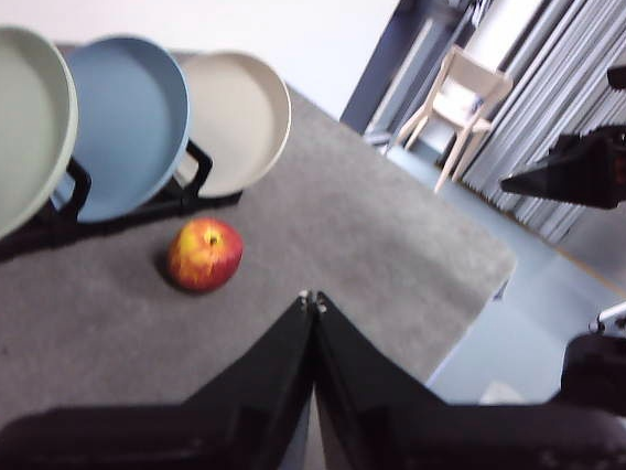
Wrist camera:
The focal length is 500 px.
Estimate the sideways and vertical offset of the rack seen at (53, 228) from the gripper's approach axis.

24.7 cm left; 11.4 cm down

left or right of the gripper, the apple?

left

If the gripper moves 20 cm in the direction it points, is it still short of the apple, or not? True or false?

true

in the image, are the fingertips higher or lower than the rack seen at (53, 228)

lower

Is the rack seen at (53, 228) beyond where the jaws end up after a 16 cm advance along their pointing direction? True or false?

true

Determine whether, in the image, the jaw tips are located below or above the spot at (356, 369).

above

